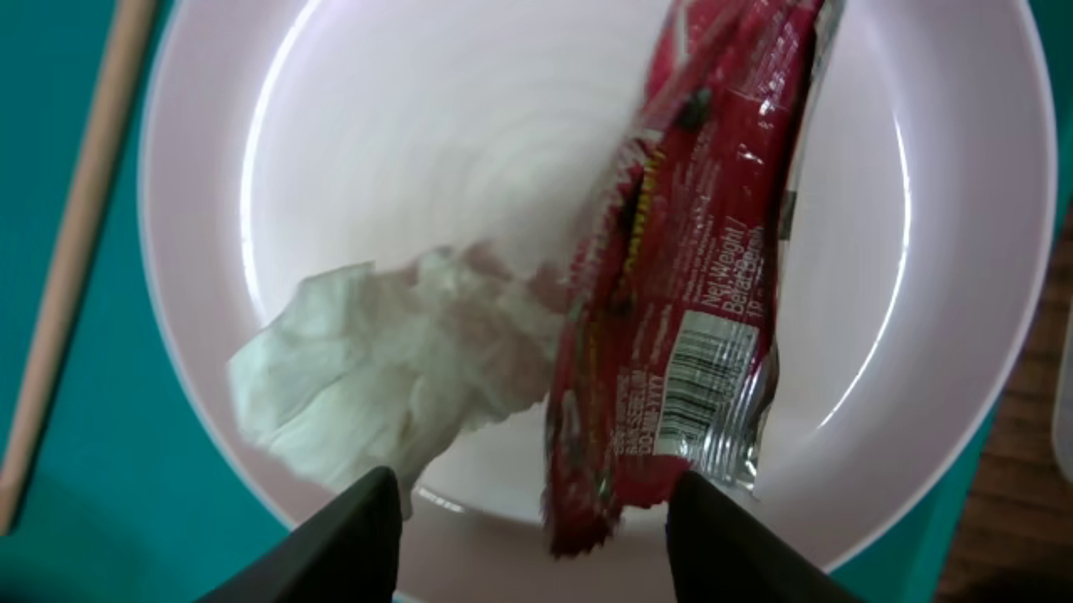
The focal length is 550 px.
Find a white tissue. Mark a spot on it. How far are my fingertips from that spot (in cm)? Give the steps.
Where the fingertips would meet: pixel (529, 498), depth ~ 9.5 cm
White tissue: pixel (396, 360), depth ~ 10.2 cm
Ahead = object depth - fingertip depth = 10.2 - 9.5 = 0.7 cm
Right of the fingertips ~ -2.5 cm
Down from the fingertips ~ -2.3 cm
Distance = sqrt(ahead**2 + right**2 + down**2) = sqrt(0.7**2 + (-2.5)**2 + (-2.3)**2) = 3.5 cm
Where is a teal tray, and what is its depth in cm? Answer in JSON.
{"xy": [143, 526], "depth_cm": 16.0}
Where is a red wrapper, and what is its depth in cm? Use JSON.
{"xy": [664, 360], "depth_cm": 11.5}
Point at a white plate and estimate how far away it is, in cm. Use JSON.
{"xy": [378, 128], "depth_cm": 13.4}
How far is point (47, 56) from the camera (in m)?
0.155
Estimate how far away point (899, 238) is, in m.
0.117
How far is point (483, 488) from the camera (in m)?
0.137
